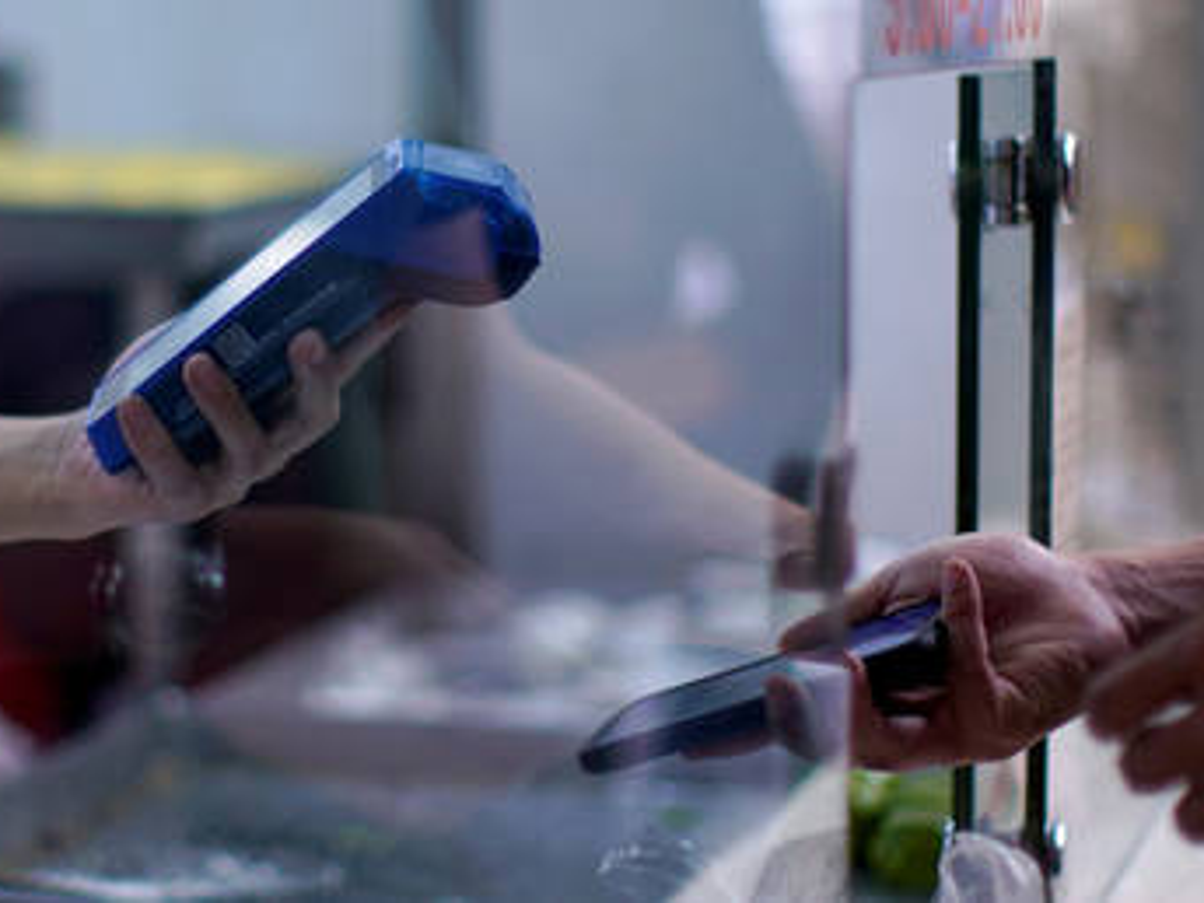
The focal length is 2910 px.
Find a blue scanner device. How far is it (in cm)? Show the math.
Location: (334, 285)
Opposite edges: (89, 428), (516, 176)
Span in the image = √((516 − 89)² + (428 − 176)²) = 496 px
Real span ≈ 18.0 cm
Depth = focal length × real span / span in the image = 2910 × 18.0 / 496 = 105.6 cm
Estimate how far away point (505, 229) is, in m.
1.062
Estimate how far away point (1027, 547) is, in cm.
118.2
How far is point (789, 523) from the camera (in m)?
1.185
